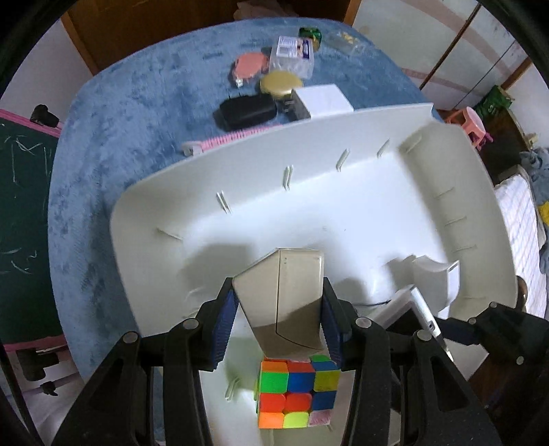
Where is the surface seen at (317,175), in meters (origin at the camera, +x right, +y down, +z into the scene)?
(0.041, -0.052, 0.197)

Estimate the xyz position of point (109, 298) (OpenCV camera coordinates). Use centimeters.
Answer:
(-17.0, 7.0, 15.9)

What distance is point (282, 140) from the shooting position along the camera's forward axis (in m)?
0.124

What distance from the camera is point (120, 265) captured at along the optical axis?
0.089 m

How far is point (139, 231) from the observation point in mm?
117

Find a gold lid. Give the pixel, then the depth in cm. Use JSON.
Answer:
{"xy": [280, 82], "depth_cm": 21.0}

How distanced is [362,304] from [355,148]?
144mm

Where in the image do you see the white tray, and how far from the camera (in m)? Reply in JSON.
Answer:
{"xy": [308, 191], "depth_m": 0.195}

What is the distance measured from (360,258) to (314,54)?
31.8 centimetres

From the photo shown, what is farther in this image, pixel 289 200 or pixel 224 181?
pixel 289 200

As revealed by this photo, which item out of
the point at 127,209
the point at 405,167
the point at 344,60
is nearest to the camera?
the point at 127,209

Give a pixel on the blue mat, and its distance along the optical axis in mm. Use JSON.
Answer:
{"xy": [137, 102], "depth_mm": 210}

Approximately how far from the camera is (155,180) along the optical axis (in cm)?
10.3

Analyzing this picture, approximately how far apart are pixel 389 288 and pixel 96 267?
12.05 inches

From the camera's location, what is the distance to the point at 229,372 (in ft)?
0.499

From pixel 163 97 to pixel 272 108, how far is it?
156mm

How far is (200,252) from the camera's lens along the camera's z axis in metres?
0.177

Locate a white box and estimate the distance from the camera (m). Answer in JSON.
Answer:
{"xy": [324, 100], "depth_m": 0.190}

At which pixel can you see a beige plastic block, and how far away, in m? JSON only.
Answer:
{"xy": [284, 294], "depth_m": 0.090}

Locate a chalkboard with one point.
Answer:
(20, 205)

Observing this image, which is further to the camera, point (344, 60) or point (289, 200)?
point (344, 60)

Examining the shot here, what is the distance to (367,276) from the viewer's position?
182 mm

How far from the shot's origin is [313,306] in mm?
90
